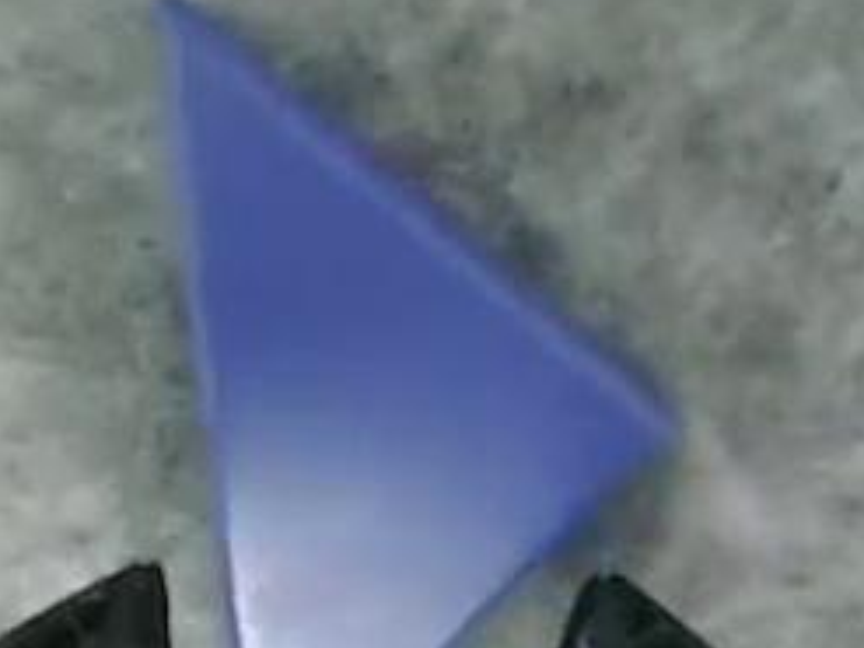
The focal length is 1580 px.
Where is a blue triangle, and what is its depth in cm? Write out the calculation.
Location: (414, 425)
Edges: (205, 410), (607, 355)
Size in pixels = √((607 - 205)² + (410 - 355)²) = 406 px
True size ≈ 2.9 cm
Distance = focal length × true size / size in pixels = 1580 × 2.9 / 406 = 11.3 cm
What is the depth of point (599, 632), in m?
0.12
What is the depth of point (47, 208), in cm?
12.3
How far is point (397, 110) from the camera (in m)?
0.12
